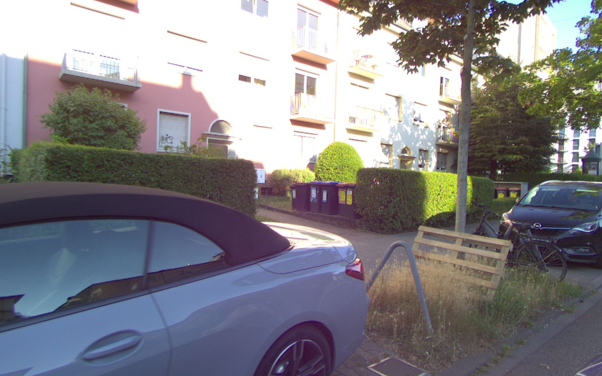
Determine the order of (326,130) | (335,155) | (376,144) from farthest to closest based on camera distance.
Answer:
1. (376,144)
2. (326,130)
3. (335,155)

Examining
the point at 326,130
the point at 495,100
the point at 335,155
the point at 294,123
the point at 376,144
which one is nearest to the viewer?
the point at 335,155

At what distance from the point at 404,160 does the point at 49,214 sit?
24.3m

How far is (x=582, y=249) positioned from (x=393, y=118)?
55.5ft

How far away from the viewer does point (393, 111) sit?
23.2 meters

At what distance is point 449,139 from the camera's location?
25.8m

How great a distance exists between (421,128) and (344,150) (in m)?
10.3

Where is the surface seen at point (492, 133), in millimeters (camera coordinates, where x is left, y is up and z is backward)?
(-12699, 3494, -25088)

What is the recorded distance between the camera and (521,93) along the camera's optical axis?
57.6ft

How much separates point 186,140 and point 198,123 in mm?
824

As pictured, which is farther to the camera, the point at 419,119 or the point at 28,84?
the point at 419,119

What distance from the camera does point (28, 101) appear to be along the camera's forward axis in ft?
36.3

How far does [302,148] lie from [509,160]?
55.5ft

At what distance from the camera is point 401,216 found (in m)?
10.5

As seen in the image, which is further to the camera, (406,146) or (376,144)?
(406,146)

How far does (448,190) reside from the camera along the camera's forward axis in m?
11.8

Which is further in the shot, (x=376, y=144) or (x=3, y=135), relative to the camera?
(x=376, y=144)

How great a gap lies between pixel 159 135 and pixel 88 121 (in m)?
3.76

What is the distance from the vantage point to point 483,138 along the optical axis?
26.8 metres

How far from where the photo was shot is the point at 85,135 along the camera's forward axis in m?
9.51

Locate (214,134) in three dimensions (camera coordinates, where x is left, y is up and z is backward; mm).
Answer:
(3521, 2110, -15048)

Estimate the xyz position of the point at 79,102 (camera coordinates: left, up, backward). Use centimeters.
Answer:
(574, 214, -949)

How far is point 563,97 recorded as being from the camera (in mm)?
15751
